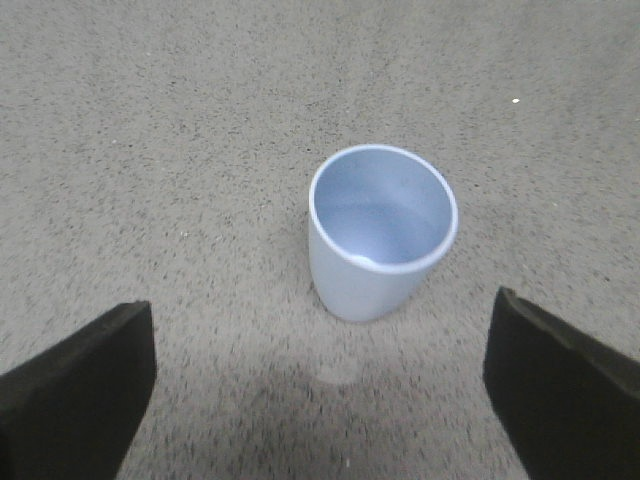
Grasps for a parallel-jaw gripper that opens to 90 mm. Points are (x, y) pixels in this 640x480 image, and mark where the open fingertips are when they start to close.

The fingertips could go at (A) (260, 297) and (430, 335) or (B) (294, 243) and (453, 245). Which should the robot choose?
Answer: B

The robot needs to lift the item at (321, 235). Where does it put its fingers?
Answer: [[299, 208], [450, 259]]

